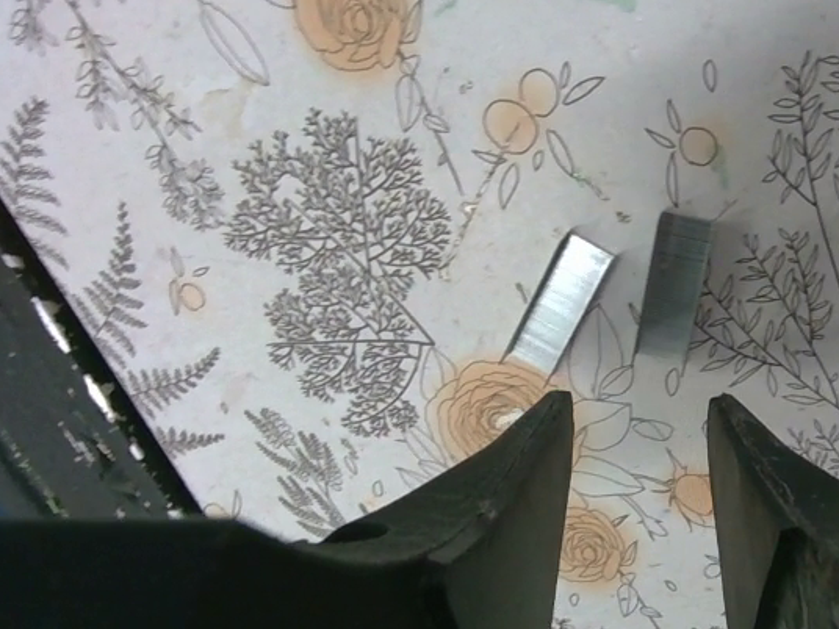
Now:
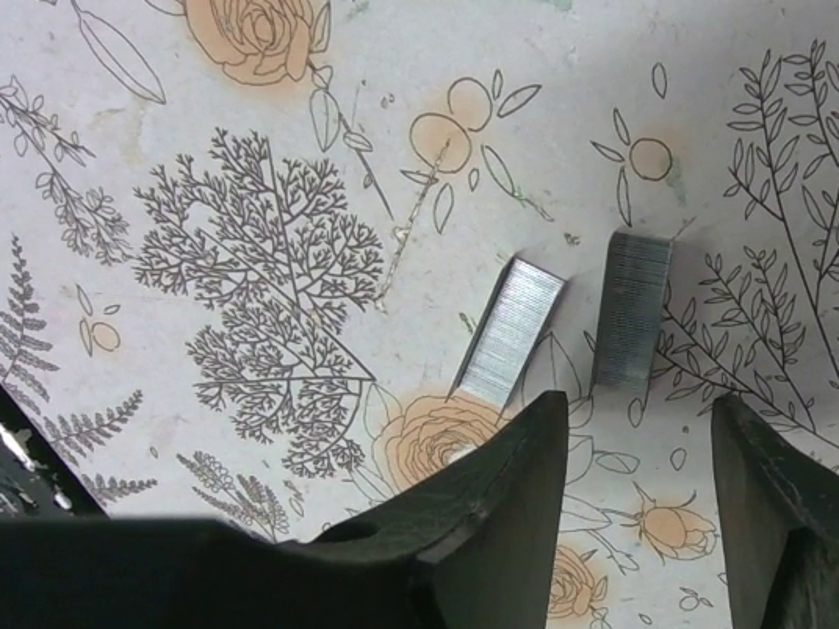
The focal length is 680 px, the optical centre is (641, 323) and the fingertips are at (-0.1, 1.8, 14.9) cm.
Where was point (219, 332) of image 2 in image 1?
[295, 295]
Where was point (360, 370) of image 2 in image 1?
[421, 334]
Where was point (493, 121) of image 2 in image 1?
[559, 108]
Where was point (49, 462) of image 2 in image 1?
[127, 414]
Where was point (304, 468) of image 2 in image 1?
[361, 427]
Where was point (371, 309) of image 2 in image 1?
[436, 277]
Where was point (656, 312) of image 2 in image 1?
[696, 288]
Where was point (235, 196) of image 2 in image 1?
[322, 170]
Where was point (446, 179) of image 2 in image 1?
[513, 159]
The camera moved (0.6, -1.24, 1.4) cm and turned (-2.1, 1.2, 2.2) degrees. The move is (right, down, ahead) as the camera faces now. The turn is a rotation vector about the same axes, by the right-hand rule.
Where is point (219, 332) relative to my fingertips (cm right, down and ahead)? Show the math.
Match in image 1: (295, 295)
Lens distortion: small
Corrected for the turn = (295, 295) rotated by (2.1, -1.2, -2.2) degrees = (275, 283)
Shift in x = 275 - 219 = 56 px
Pixels from centre = 275 - 641 = -366 px
Depth = (focal length * move right - pixels from centre * move ahead) / shift = (680 * 0.6 - (-366) * 1.4) / 56 = (408 - (-512.4)) / 56 = 920.4 / 56 = 16.4 cm
Right of the camera = (x - centre x) * depth / focal length = (219 - 641) * 16.4 / 680 = -10.2 cm
Down from the camera = (y - centre y) * depth / focal length = (332 - 323) * 16.4 / 680 = 0.2 cm
Offset = (right, down, depth) - fingertips = (-10.2, 0.2, 16.4) - (-0.1, 1.8, 14.9) = (-10.1, -1.6, 1.5) cm
Is that point where the fingertips would close? no
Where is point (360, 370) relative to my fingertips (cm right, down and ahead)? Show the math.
Match in image 1: (421, 334)
Lens distortion: small
Corrected for the turn = (421, 334) rotated by (2.1, -1.2, -2.2) degrees = (405, 318)
Shift in y = 318 - 370 = -52 px
Pixels from centre = 318 - 323 = -5 px
Depth = (focal length * move down - pixels from centre * move ahead) / shift = (680 * (-1.24) - (-5) * 1.4) / (-52) = (-843.2 - (-7)) / (-52) = -836.2 / (-52) = 16.1 cm
Right of the camera = (x - centre x) * depth / focal length = (360 - 641) * 16.1 / 680 = -6.7 cm
Down from the camera = (y - centre y) * depth / focal length = (370 - 323) * 16.1 / 680 = 1.1 cm
Offset = (right, down, depth) - fingertips = (-6.7, 1.1, 16.1) - (-0.1, 1.8, 14.9) = (-6.6, -0.7, 1.2) cm
Is that point where the fingertips would close? no
